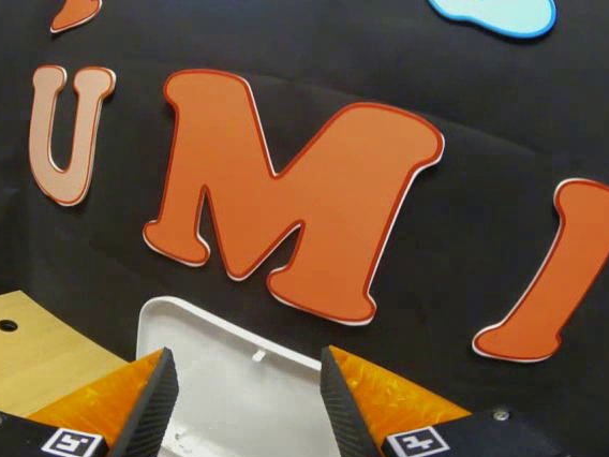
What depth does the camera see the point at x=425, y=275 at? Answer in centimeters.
I'd estimate 38.6cm.

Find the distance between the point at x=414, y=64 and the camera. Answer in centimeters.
That's 33.1cm.

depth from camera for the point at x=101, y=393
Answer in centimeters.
9.3cm or so.

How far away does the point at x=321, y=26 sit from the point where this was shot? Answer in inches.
About 13.6in from the camera.

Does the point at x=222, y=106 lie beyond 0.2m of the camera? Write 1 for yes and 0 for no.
1

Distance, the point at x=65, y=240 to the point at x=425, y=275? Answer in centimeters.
About 63.1cm.

